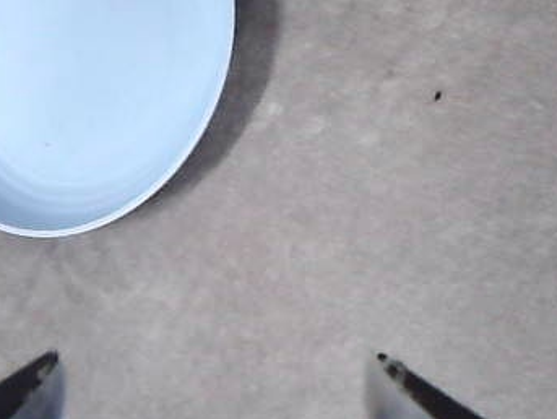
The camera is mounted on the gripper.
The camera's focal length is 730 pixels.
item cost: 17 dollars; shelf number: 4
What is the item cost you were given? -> 17 dollars
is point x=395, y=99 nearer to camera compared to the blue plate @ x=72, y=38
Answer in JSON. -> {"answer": true}
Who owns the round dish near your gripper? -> I can't tell who owns it from a photo.
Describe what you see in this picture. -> A pale blue, round dish sits partly in view at the upper left on a greyish-brown surface, with a small dark speck at the upper right and the tips of my two gripper fingers at the bottom.
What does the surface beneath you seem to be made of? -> It looks like concrete or a similar stone-like material, though I can't be certain.
